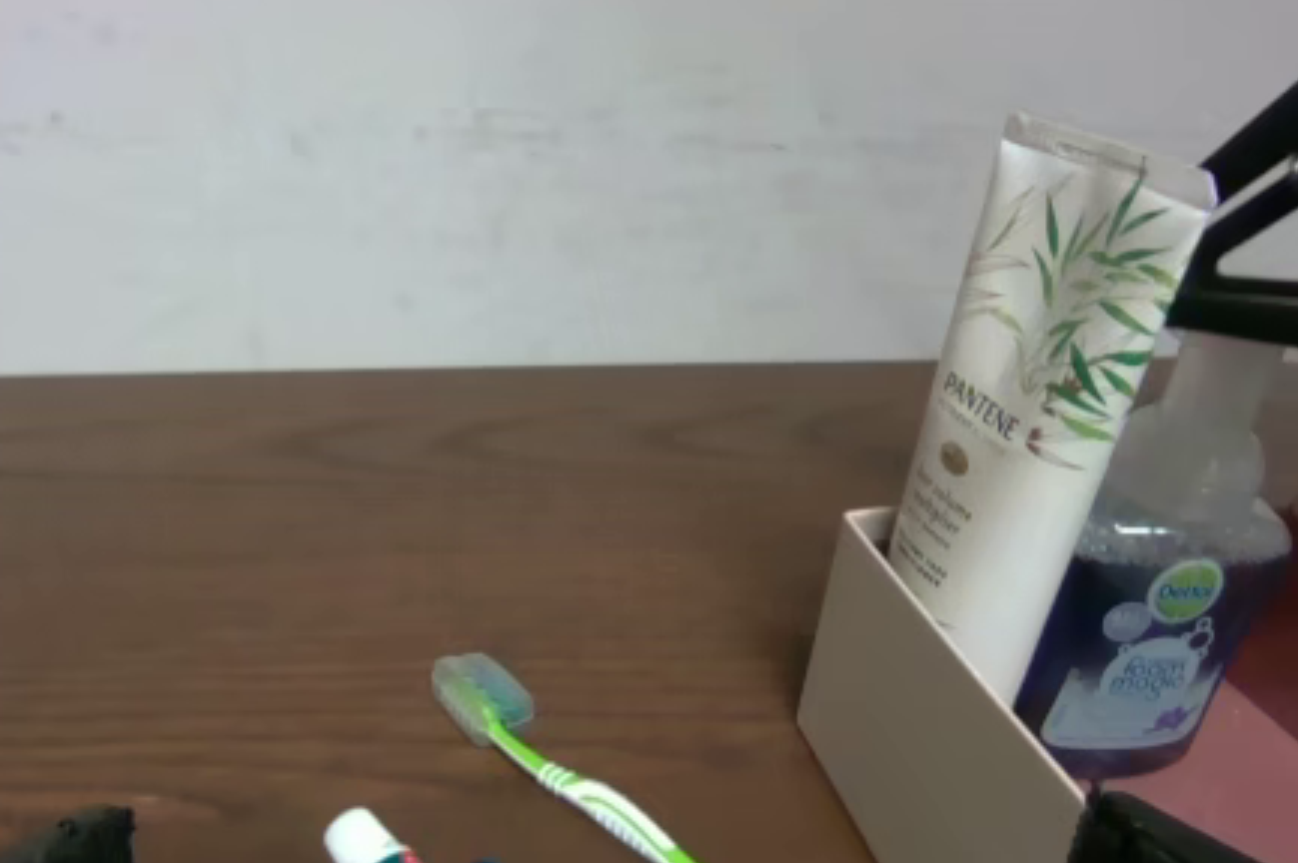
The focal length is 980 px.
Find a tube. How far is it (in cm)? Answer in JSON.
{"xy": [1095, 205], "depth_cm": 22.8}
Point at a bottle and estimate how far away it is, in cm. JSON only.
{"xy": [1182, 552], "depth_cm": 29.2}
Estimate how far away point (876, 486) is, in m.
0.518
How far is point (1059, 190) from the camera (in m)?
0.238
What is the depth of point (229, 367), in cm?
59.6
